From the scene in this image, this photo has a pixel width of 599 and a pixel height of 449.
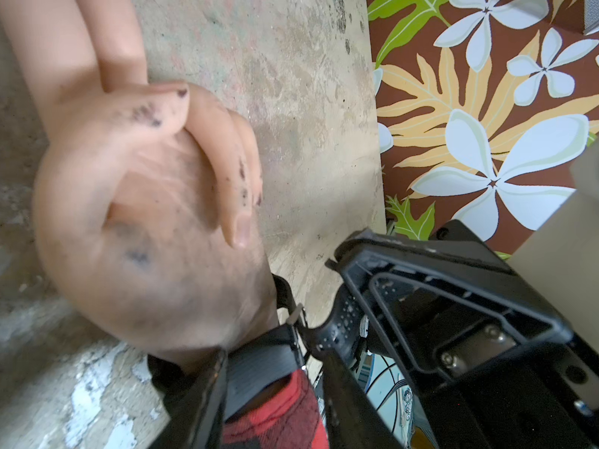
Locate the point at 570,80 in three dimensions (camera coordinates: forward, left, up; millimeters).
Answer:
(431, -422, 212)

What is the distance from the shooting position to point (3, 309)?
7.7 centimetres

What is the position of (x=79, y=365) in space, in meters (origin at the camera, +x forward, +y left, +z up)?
(0.096, 0.090, -0.054)

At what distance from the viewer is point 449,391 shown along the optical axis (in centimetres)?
12.4

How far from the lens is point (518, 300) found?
0.106m

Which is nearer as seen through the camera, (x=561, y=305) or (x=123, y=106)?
(x=123, y=106)

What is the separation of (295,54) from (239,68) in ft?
0.301

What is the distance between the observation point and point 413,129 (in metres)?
0.554

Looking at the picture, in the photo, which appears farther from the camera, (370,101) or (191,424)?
(370,101)

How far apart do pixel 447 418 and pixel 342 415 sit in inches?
3.15

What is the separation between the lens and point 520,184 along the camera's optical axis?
0.502 meters

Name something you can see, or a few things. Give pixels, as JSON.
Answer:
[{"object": "watch", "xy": [259, 359]}]

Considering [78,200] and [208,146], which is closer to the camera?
[78,200]

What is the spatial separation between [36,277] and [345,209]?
0.323 m

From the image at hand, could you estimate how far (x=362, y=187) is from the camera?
0.427 metres

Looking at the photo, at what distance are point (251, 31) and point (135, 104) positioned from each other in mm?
165

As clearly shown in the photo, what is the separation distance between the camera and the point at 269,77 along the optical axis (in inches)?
8.12

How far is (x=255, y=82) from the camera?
19.0 centimetres
